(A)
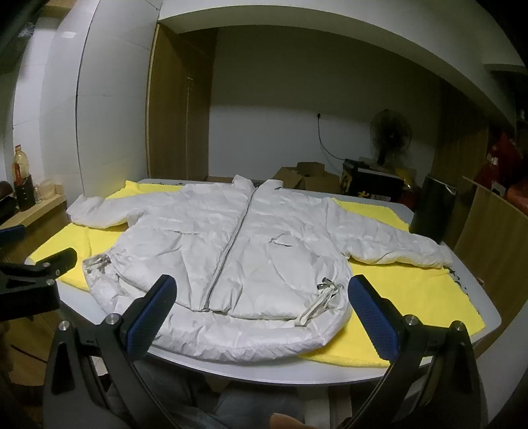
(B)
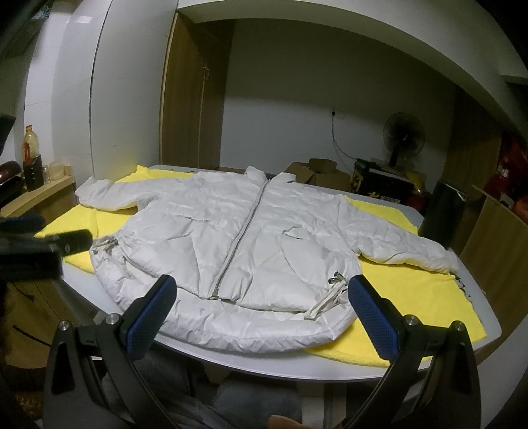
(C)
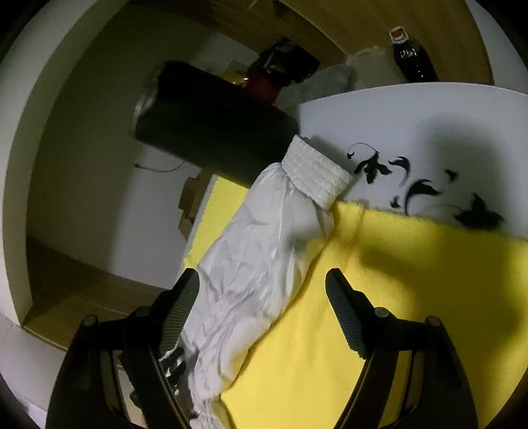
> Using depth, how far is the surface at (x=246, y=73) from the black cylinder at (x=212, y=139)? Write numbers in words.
One hundred fifty-one centimetres
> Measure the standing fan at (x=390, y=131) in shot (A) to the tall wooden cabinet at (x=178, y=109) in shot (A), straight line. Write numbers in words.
One hundred seventy-nine centimetres
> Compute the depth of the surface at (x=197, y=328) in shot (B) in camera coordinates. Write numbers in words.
Twenty-three centimetres
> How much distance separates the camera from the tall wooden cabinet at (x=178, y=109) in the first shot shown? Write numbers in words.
One hundred twenty-two centimetres
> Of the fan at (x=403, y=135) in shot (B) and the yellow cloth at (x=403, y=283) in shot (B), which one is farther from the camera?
The fan
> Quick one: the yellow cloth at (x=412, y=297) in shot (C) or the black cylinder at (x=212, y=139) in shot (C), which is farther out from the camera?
The black cylinder
